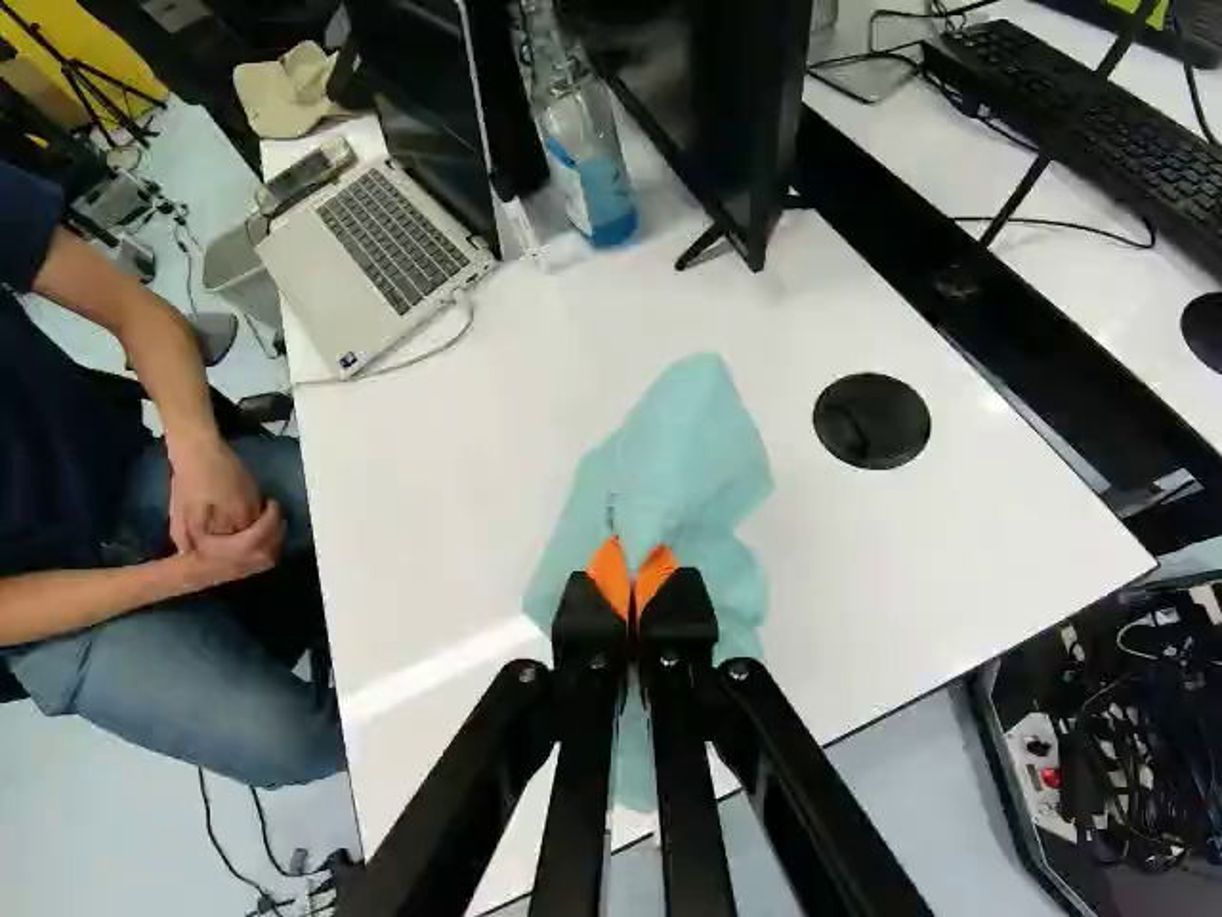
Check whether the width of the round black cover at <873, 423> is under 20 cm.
yes
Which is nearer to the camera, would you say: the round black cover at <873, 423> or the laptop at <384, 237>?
round black cover
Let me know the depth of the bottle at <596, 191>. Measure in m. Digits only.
0.448
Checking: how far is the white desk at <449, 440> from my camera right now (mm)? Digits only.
452
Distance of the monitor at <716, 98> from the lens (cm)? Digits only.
33.9
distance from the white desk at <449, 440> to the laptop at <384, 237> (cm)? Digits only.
31.3
